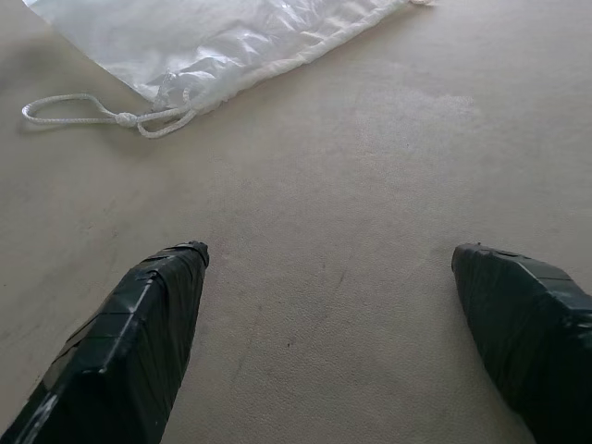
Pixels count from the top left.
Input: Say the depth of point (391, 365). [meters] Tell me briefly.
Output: Somewhere near 0.089 m.
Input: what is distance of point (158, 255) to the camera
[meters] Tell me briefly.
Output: About 0.085 m.
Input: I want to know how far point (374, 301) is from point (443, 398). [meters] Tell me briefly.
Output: My estimate is 0.028 m.
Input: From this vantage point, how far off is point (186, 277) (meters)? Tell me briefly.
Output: Approximately 0.083 m.
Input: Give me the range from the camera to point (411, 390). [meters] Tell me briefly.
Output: 0.085 m.
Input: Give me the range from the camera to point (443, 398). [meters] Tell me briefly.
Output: The camera is 0.083 m from point (443, 398).
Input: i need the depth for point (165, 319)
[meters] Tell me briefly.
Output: Approximately 0.070 m.
